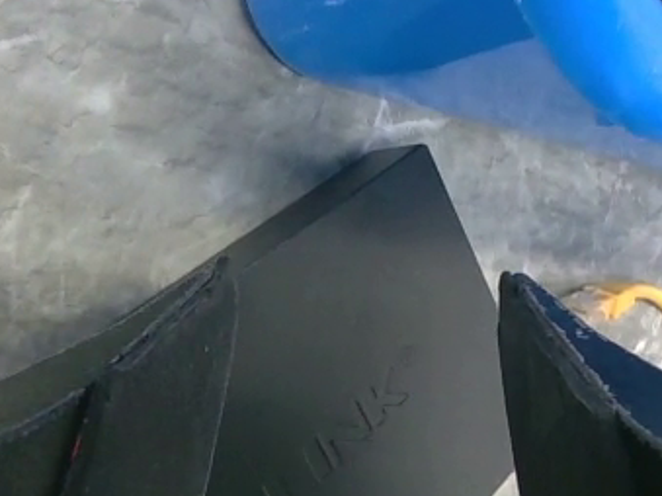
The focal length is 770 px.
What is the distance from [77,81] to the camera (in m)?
0.179

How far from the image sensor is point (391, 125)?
0.232 meters

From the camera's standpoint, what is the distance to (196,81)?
0.641ft

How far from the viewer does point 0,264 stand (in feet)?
0.558

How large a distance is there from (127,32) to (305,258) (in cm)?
6.9

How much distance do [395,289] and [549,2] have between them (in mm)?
118

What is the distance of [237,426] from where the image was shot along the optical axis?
174 mm

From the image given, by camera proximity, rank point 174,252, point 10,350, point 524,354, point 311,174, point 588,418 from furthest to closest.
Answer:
point 311,174
point 174,252
point 10,350
point 524,354
point 588,418

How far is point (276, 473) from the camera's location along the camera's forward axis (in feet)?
0.592

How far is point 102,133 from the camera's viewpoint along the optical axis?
18.2 centimetres

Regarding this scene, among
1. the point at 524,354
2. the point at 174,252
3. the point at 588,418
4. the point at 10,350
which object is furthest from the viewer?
the point at 174,252

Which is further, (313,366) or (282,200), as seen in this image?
(282,200)

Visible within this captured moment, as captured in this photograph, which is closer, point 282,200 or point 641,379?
point 641,379

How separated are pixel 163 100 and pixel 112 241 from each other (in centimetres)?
3.7

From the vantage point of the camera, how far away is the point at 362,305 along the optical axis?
19.4 centimetres

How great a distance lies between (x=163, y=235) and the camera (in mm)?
191

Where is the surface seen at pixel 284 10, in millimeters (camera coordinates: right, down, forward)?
(-11, -56, 180)

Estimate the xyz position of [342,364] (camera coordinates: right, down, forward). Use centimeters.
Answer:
(0.3, 2.8, 19.1)

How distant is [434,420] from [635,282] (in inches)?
5.59

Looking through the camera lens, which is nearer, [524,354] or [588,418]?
[588,418]

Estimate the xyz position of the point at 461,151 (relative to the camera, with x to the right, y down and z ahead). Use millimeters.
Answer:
(44, -32, 250)

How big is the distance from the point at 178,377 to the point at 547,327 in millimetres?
54

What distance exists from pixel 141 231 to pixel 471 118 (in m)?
0.116
